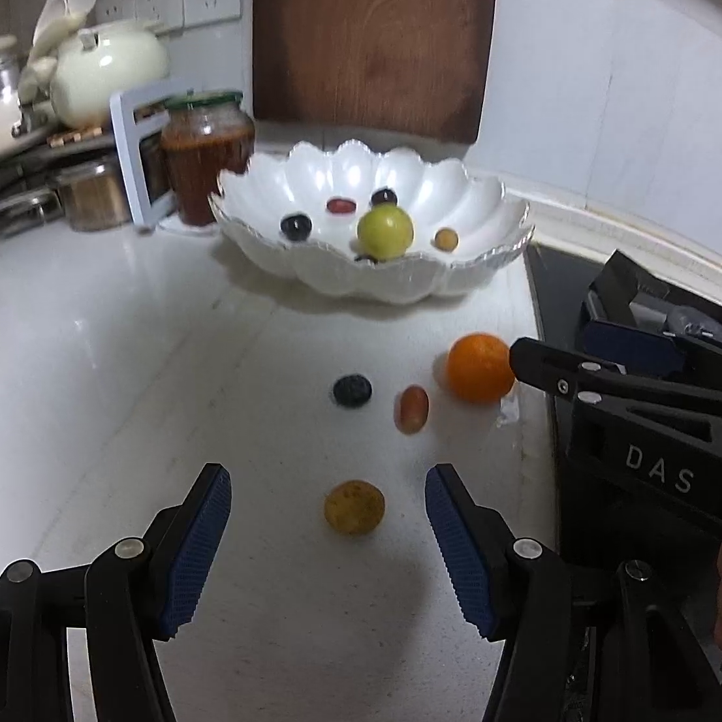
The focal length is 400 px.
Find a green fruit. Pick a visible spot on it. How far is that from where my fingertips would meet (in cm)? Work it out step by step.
Where the fingertips would meet: pixel (326, 472), depth ≈ 13.1 cm
Green fruit: pixel (384, 229), depth ≈ 31.3 cm
Forward = object depth − fingertip depth = 31.3 − 13.1 = 18.2 cm
Right of the fingertips ≈ 4.7 cm
Down from the fingertips ≈ -14.8 cm
Distance = √(forward² + right² + down²) = √(18.2² + 4.7² + (-14.8)²) = 23.9 cm
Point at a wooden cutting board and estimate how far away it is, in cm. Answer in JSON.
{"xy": [345, 40], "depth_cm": 32.9}
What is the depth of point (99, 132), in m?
0.333
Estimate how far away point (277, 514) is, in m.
0.190
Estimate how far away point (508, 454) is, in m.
0.214
